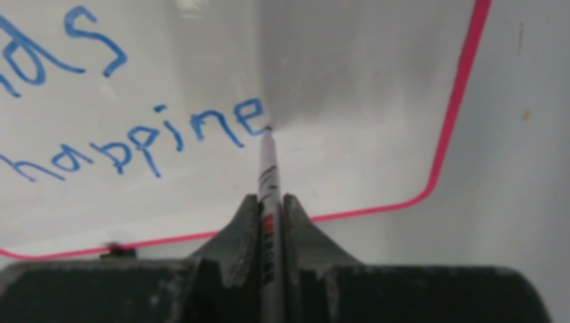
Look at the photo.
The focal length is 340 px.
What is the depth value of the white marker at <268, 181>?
14.1 cm.
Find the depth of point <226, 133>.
18.8 cm.
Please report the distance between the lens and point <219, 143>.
19.3 cm.
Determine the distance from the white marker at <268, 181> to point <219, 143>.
6.4 cm.
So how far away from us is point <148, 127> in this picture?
18.0 cm.
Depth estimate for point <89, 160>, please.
19.6 cm.
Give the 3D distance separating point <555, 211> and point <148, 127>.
31.3 cm.
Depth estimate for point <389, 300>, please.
3.2 cm.
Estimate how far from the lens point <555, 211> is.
27.7 cm.
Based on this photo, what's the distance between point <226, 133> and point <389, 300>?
16.4 cm.
